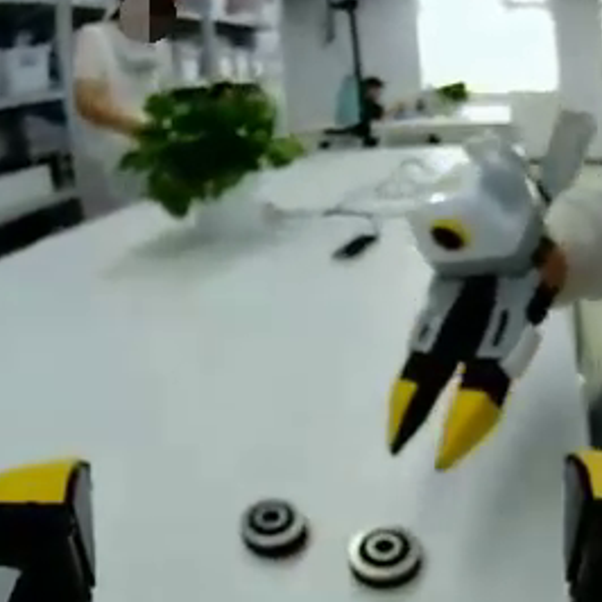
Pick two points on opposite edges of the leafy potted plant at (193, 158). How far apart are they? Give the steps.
Physical size ≈ 30.6 cm
Edges: (154, 200), (261, 88)
Size in pixels = sqrt((261 - 154)^2 + (200 - 88)^2) = 155 px
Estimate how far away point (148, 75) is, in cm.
151.3
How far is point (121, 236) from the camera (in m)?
1.068
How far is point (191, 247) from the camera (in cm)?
91.7
